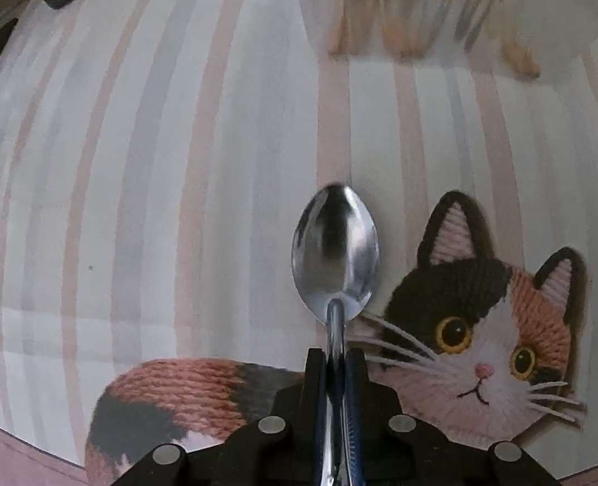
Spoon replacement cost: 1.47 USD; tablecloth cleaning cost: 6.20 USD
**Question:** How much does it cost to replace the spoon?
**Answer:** Replacing the spoon costs 1.47 USD.

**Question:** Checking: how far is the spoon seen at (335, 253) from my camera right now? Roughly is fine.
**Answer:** Its depth is about 5 inches.

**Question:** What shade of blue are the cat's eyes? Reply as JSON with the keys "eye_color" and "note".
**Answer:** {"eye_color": "yellow", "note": "The cat's eyes are not blue; they are yellow with dark pupils."}

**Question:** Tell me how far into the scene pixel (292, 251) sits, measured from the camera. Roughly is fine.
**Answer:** The camera is 6 inches from pixel (292, 251).

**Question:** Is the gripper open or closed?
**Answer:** Closed on the spoon handle

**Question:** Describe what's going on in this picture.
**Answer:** A shiny metal spoon is in front of the camera, with its handle between the black gripper fingers. Below it is a pale surface with pink and grey-blue stripes and a knitted-looking calico cat. A see-through container with several blurry items in it is at the top of the view.

